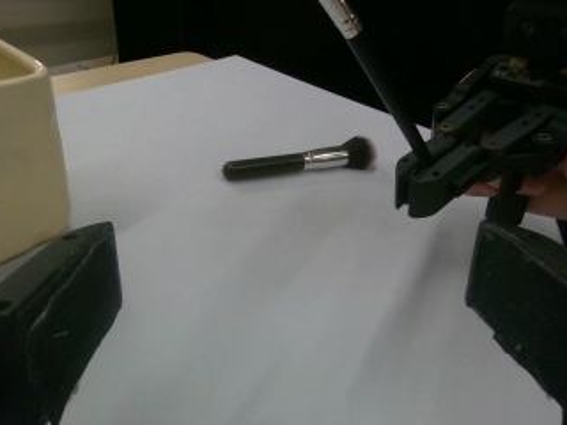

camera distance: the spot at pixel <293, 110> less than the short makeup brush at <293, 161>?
no
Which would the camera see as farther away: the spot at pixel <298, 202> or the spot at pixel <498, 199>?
spot at pixel <298, 202>
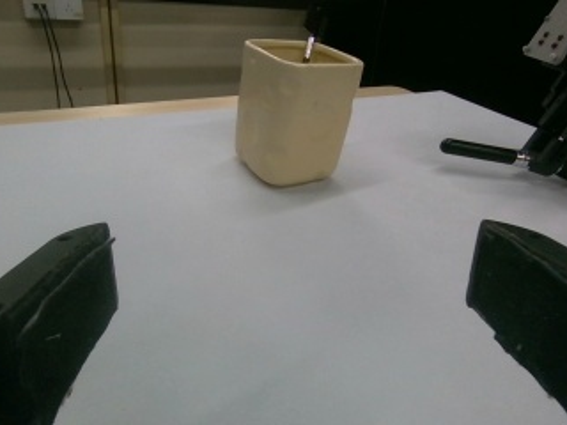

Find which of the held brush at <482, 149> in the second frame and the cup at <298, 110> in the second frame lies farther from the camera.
held brush
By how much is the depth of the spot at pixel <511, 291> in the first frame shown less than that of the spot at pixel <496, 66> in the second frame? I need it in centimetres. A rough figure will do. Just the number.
102
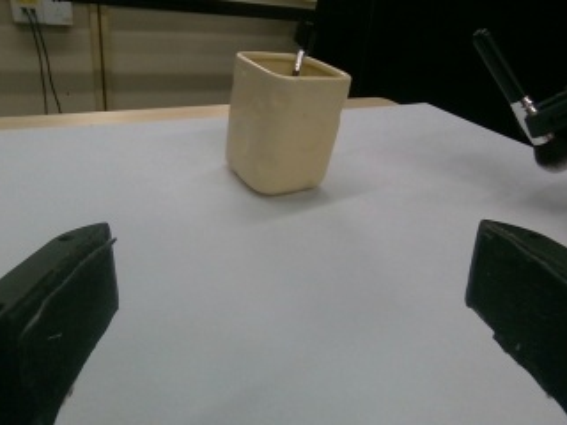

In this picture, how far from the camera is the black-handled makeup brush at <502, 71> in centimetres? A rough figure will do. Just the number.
39
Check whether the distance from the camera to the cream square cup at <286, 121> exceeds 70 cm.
no
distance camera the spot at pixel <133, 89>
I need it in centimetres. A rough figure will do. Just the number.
147
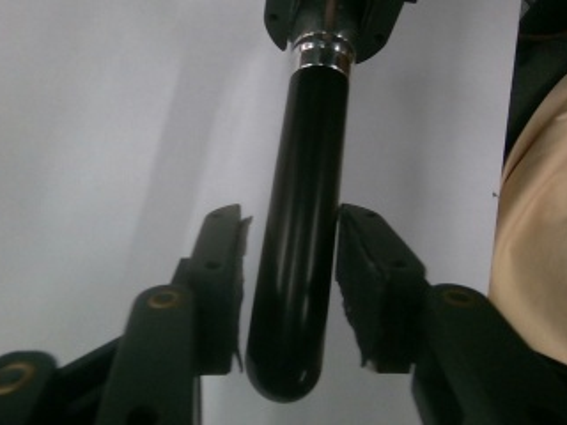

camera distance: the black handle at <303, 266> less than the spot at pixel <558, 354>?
yes
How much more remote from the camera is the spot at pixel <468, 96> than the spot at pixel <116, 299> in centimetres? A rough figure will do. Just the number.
5
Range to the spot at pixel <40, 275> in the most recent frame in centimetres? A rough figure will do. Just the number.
14
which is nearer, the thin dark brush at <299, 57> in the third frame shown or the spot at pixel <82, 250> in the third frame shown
spot at pixel <82, 250> in the third frame shown
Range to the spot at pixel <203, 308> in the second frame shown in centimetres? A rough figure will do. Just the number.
22
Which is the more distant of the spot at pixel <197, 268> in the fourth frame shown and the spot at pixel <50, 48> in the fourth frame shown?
spot at pixel <50, 48> in the fourth frame shown
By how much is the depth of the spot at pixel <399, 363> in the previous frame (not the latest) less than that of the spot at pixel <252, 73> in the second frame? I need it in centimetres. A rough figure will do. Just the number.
9
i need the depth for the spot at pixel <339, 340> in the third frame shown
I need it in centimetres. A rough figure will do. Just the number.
23
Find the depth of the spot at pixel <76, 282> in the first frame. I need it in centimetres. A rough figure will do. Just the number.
7
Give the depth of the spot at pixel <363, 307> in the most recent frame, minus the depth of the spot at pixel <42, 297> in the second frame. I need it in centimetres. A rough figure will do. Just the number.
2
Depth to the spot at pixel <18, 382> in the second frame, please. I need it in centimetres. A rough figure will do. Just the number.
6
